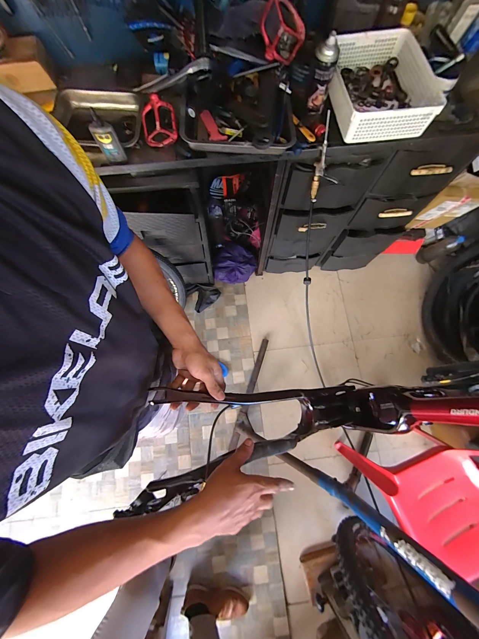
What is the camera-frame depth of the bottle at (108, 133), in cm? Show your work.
Edges: (90, 109), (120, 163)
True span parallel to the image plane ~ 16.3 cm
Apparent span = sqrt((120 - 90)**2 + (163 - 109)**2) = 62 px
Focal length ~ 240 px
Depth = focal length * true span / apparent span = 240 * 16.3 / 62 = 63.1 cm
